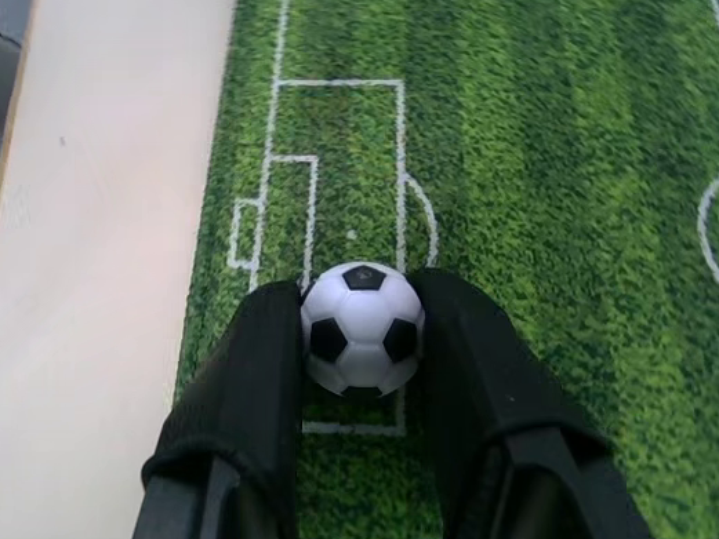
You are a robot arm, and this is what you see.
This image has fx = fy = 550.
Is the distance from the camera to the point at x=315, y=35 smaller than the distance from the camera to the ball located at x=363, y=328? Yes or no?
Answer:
no
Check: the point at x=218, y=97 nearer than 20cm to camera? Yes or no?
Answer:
yes
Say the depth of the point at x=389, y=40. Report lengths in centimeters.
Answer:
12.0
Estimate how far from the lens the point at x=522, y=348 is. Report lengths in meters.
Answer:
0.072
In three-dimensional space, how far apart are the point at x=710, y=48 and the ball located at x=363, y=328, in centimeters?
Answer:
10.1
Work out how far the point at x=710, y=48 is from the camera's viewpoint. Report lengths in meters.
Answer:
0.119
